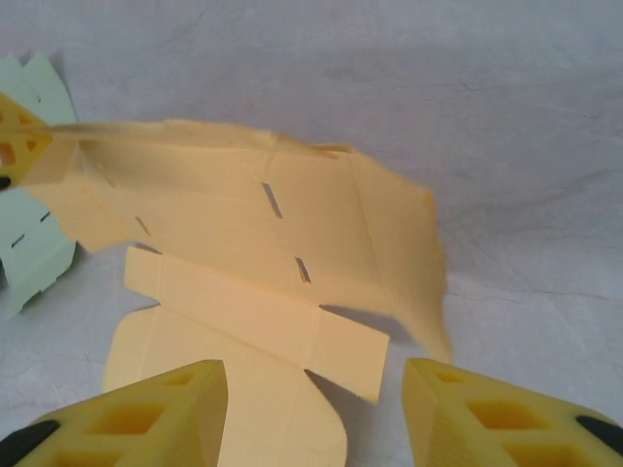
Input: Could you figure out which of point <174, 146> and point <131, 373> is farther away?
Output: Point <131, 373>.
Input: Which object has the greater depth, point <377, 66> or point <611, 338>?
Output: Point <377, 66>.
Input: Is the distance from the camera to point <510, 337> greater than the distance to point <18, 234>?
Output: Nope.
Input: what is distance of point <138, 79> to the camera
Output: About 37.4 centimetres.
